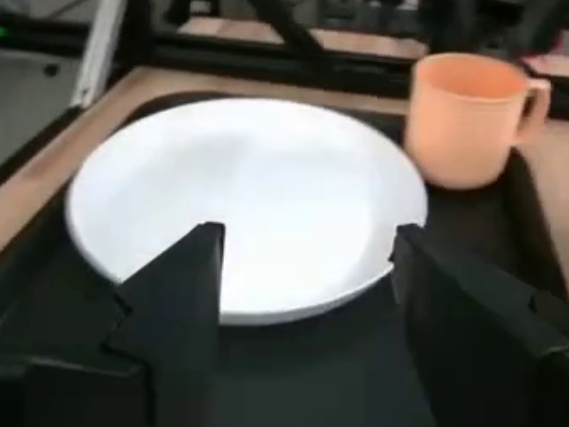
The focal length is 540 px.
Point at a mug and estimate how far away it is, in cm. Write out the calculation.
Pixel: (464, 127)
Edges: (468, 187), (485, 58)
Span in pixels = sqrt((485 - 468)**2 + (187 - 58)**2) = 130 px
Real span ~ 10.3 cm
Distance = focal length * real span / span in pixels = 540 * 10.3 / 130 = 42.8 cm
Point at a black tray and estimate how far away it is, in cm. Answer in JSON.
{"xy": [316, 394], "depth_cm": 28.8}
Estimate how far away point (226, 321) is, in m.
0.309
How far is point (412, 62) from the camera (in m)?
0.610
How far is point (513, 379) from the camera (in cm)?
6.5
